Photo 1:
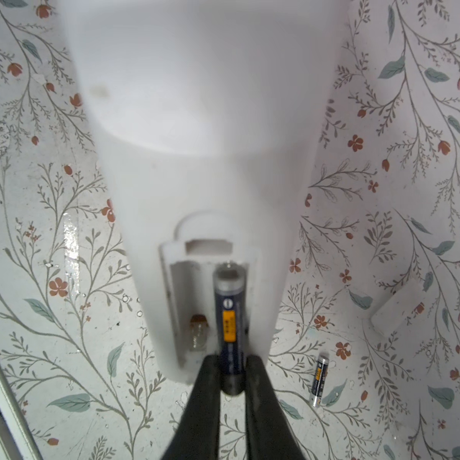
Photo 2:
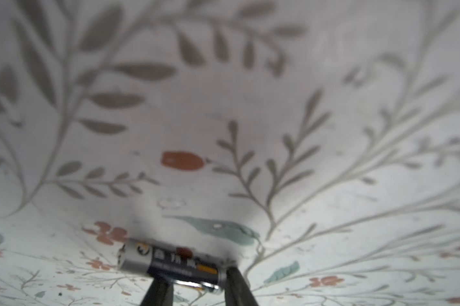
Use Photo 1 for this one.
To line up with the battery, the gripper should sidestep right.
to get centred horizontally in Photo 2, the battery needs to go right.
